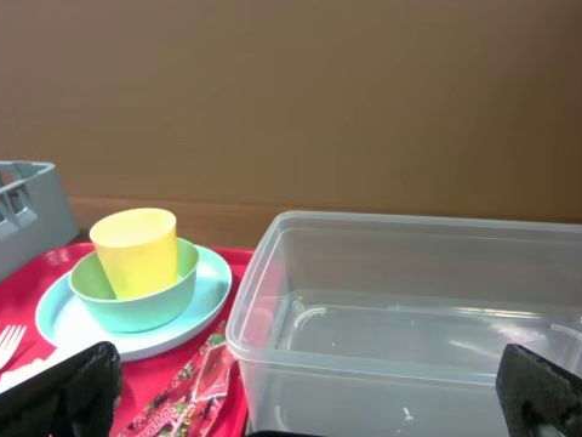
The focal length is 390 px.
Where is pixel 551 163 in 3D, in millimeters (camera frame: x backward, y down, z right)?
(-538, -78, 370)

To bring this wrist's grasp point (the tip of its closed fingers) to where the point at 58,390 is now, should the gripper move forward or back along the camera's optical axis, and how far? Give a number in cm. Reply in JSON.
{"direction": "back", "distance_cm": 2.1}

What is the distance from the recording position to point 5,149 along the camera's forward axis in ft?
2.193

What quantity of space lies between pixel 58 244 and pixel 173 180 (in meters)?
0.198

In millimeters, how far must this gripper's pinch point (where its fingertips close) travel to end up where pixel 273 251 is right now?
219

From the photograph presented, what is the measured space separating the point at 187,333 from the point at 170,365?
28 millimetres

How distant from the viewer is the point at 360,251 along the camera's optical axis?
0.367 meters

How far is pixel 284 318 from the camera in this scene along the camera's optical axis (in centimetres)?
37.3

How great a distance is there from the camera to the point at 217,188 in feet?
2.094

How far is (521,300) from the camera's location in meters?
0.367

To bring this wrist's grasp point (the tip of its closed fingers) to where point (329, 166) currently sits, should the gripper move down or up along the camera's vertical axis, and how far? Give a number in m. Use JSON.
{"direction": "up", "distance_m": 0.112}

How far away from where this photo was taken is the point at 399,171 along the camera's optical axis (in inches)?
22.78

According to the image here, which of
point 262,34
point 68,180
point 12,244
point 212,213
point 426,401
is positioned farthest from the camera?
point 68,180

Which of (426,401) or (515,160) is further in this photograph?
(515,160)

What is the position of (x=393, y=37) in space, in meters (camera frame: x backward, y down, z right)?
(-0.502, -0.235, 0.133)

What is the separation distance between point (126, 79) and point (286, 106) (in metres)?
0.238

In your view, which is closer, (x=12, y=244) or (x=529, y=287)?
(x=529, y=287)

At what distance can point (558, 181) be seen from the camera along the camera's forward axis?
548mm

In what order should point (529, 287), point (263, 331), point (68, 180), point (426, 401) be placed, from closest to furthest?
point (426, 401) < point (263, 331) < point (529, 287) < point (68, 180)

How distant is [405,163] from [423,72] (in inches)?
5.02

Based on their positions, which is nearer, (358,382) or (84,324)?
(358,382)

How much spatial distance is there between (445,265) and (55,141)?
2.031 ft

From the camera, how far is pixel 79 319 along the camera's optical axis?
383 mm

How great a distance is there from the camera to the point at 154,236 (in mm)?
373

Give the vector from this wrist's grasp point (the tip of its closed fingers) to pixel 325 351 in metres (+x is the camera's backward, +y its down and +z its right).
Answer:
(-0.244, 0.080, 0.026)

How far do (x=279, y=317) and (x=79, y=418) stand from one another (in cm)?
28.9

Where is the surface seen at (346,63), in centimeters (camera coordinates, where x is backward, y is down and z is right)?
(-52.5, -20.8, 7.5)
